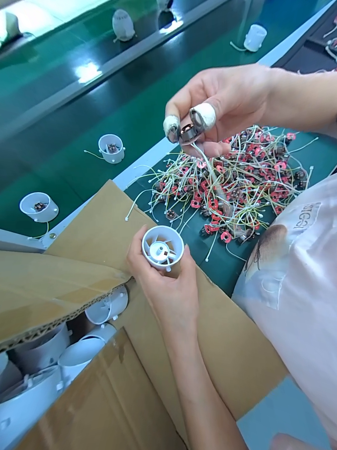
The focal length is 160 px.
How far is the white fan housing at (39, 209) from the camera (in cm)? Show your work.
Edge pixels: (19, 208), (58, 208)
True span ≈ 7.9 cm
Apparent span = 58 - 19 = 39 px
Depth = focal length * true span / apparent span = 160 * 7.9 / 39 = 32.4 cm
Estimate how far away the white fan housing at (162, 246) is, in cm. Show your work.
Edge pixels: (165, 226), (165, 272)
True span ≈ 6.0 cm
Apparent span = 272 - 226 = 46 px
Depth = focal length * true span / apparent span = 160 * 6.0 / 46 = 20.9 cm
